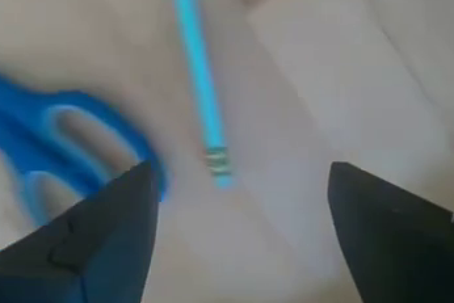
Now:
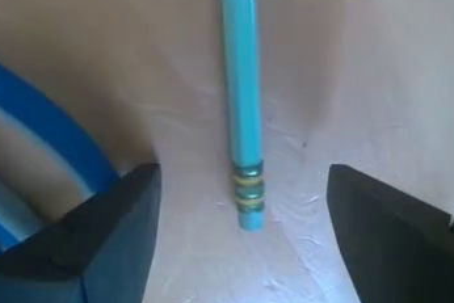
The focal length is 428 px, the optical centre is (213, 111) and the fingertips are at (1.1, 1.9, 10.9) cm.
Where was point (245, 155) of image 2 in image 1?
[209, 141]
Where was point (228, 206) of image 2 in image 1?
[208, 173]
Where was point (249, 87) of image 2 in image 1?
[211, 107]
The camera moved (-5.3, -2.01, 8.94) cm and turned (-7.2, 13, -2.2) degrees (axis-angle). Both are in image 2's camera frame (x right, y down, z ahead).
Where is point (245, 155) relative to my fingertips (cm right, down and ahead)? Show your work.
Match in image 1: (209, 141)
Lens distortion: small
Without the rotation = (209, 141) rotated by (7.2, -13, 2.2) degrees = (110, 85)
Disparity in x = 110 - 245 = -135 px
Pixels from centre = 110 - 213 = -103 px
Depth = (focal length * move right - pixels from centre * move ahead) / disparity = (428 * (-5.3) - (-103) * 8.94) / (-135) = (-2268.4 - (-920.82)) / (-135) = -1347.58 / (-135) = 10.0 cm
Right of the camera = (x - centre x) * depth / focal length = (245 - 213) * 10.0 / 428 = 0.7 cm
Down from the camera = (y - centre y) * depth / focal length = (155 - 111) * 10.0 / 428 = 1.0 cm
From the fingertips = (right, down, depth) - fingertips = (0.7, 1.0, 10.0) - (1.1, 1.9, 10.9) = (-0.4, -0.9, -0.9) cm
Between the fingers? maybe
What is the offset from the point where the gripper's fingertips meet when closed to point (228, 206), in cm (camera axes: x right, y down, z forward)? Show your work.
Match in image 1: (208, 173)
Lens distortion: small
Without the rotation = (208, 173) rotated by (7.2, -13, 2.2) degrees = (108, 117)
Disparity in x = 108 - 228 = -120 px
Pixels from centre = 108 - 213 = -105 px
Depth = (focal length * move right - pixels from centre * move ahead) / disparity = (428 * (-5.3) - (-105) * 8.94) / (-120) = (-2268.4 - (-938.7)) / (-120) = -1329.7 / (-120) = 11.1 cm
Right of the camera = (x - centre x) * depth / focal length = (228 - 213) * 11.1 / 428 = 0.4 cm
Down from the camera = (y - centre y) * depth / focal length = (206 - 111) * 11.1 / 428 = 2.5 cm
From the fingertips = (right, down, depth) - fingertips = (0.4, 2.5, 11.1) - (1.1, 1.9, 10.9) = (-0.7, 0.6, 0.2) cm
Between the fingers? yes
